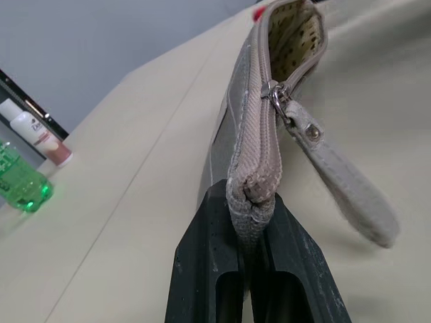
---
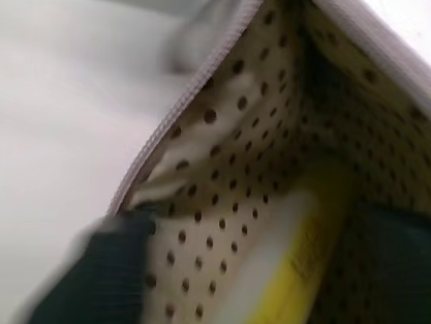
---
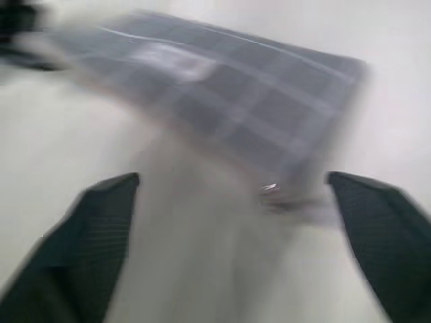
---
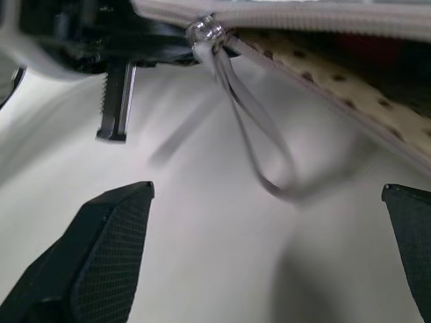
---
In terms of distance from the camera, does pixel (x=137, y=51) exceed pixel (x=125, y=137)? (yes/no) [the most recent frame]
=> no
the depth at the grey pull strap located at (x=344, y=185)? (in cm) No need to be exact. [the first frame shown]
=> Its depth is about 10 centimetres.
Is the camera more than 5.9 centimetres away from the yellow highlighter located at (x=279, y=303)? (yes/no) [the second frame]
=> yes
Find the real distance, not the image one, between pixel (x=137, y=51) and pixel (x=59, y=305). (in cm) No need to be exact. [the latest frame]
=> The distance is about 11 centimetres.
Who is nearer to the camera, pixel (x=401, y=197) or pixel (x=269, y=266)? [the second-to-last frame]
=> Should be pixel (x=401, y=197).
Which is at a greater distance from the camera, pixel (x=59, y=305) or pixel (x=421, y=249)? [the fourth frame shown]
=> That's pixel (x=421, y=249).
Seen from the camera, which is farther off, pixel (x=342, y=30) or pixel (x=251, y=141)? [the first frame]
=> Pixel (x=342, y=30).
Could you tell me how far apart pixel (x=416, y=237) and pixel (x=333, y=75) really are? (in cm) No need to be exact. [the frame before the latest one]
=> Just about 18 centimetres.
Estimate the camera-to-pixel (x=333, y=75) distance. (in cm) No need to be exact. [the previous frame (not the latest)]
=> About 21 centimetres.
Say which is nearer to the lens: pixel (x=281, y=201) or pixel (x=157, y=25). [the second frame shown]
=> It looks like pixel (x=281, y=201) is nearer.
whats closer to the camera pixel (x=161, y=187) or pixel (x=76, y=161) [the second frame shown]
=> Pixel (x=161, y=187) is nearer the lens.
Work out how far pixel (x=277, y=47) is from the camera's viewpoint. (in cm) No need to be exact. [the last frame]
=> 10 centimetres, roughly.
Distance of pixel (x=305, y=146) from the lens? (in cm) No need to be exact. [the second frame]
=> I'd estimate 13 centimetres.
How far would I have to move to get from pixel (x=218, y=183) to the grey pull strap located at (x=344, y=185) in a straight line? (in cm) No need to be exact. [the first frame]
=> ~5 centimetres
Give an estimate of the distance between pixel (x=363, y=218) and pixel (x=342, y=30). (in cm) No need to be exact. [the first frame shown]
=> Roughly 27 centimetres.
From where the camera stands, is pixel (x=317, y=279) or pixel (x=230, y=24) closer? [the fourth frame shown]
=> That would be pixel (x=230, y=24).
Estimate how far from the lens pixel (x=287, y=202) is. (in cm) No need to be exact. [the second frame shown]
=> Its depth is about 13 centimetres.
